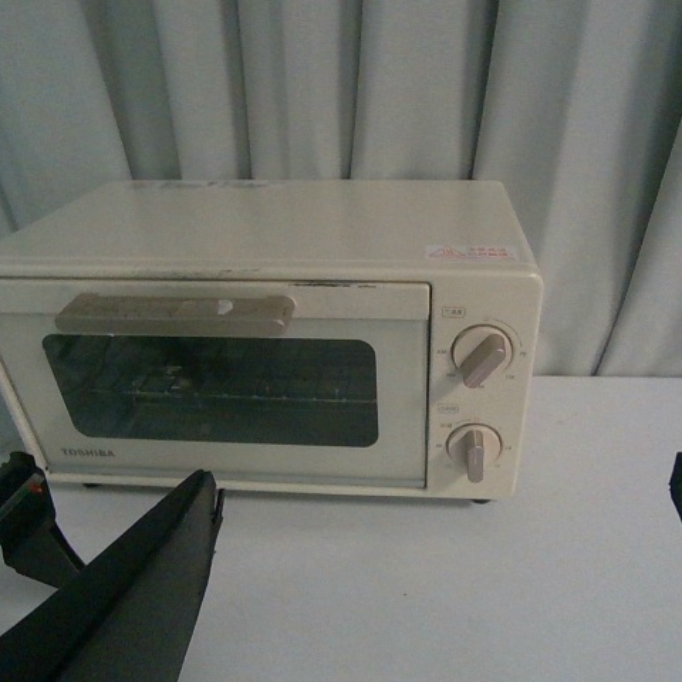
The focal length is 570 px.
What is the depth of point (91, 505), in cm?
44.8
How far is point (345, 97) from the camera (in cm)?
45.8
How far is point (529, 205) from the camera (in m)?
0.490
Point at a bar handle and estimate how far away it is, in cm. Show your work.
Pixel: (176, 313)
Edges: (59, 313), (292, 317)
Size in the image = sqrt((292 - 59)^2 + (317 - 313)^2) = 233 px
Actual size ≈ 13.4 cm
Distance = focal length * actual size / size in the image = 570 * 13.4 / 233 = 32.8 cm
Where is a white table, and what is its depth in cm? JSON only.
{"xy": [587, 570], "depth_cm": 39.3}
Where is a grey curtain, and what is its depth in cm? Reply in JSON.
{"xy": [631, 141], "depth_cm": 46.8}
